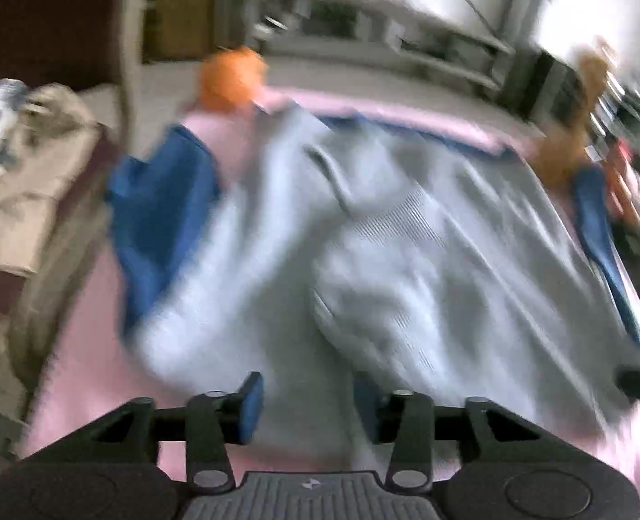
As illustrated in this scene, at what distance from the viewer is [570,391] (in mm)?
224

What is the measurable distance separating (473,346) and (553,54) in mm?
2661

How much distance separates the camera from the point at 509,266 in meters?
0.315

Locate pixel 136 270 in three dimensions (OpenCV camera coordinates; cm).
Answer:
(-13.8, 0.5, 23.1)

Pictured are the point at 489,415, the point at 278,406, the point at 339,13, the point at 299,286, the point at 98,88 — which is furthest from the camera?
the point at 339,13

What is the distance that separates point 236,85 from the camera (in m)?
0.423

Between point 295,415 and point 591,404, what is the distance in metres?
0.265

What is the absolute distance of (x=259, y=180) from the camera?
332mm

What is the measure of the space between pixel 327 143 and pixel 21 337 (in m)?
0.382

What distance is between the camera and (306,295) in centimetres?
25.1

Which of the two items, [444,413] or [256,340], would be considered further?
[256,340]

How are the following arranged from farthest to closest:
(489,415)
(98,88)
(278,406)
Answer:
1. (98,88)
2. (278,406)
3. (489,415)

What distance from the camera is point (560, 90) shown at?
163.2 centimetres

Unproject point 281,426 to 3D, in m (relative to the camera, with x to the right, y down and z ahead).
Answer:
(-0.023, 0.100, 0.189)

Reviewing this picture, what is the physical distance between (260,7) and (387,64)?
36.64 inches

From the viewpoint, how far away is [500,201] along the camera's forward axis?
1.274 ft

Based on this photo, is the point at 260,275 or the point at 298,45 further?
the point at 298,45

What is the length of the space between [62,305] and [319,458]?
24.5 centimetres

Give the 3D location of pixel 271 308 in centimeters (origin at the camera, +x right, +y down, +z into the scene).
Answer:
(-3.5, 3.5, 24.3)

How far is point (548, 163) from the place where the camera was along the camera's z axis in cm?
45.7

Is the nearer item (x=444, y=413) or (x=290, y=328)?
(x=444, y=413)

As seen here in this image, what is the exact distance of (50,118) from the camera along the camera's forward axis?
26.6 centimetres

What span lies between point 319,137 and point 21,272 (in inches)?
13.91
